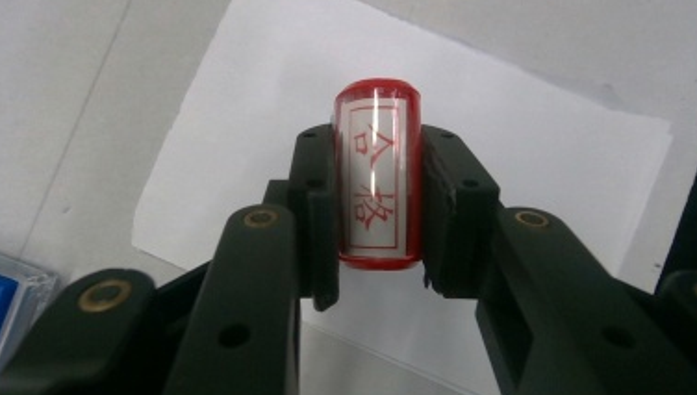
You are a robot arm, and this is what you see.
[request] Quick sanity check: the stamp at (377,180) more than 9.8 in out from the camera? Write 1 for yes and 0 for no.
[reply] 0
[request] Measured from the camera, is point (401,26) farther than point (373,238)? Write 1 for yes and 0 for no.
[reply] 1
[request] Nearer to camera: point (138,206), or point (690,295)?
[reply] Point (690,295)
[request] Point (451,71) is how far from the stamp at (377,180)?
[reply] 2.3 in
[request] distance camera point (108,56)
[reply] 5.4 in
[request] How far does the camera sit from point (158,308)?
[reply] 2.6 in
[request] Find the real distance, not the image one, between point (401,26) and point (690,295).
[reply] 4.3 in
